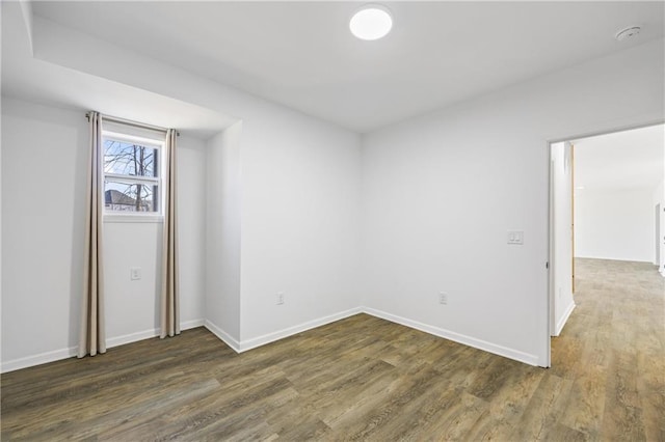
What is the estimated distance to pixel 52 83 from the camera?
224 centimetres

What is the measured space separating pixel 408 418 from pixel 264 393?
3.50ft

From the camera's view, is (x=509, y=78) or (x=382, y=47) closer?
(x=382, y=47)

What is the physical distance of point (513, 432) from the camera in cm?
176

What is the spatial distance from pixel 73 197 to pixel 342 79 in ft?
9.31

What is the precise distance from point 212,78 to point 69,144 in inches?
60.2

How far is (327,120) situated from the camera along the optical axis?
12.3 feet

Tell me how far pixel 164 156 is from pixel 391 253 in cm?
305

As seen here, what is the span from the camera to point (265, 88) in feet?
9.49

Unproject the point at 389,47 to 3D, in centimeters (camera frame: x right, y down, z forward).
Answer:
(44, -135, 220)

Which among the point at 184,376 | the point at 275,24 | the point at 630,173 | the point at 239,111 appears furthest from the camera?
the point at 630,173

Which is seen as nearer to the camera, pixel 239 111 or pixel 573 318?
pixel 239 111

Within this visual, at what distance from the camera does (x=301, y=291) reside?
3.49 meters

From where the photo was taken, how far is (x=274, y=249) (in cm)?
323

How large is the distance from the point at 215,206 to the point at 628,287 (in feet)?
26.0

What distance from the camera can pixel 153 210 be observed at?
11.0 ft

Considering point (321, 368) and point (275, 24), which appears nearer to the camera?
point (275, 24)

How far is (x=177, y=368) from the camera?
2.53 meters

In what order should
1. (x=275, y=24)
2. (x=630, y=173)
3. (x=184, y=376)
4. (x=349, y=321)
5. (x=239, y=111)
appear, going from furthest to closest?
(x=630, y=173) → (x=349, y=321) → (x=239, y=111) → (x=184, y=376) → (x=275, y=24)

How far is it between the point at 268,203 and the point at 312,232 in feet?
2.36

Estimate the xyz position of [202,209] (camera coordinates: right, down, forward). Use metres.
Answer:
(-1.68, -0.15, 3.65)

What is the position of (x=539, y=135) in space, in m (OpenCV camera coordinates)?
(1.90, -0.79, 2.61)

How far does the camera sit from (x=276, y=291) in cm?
325
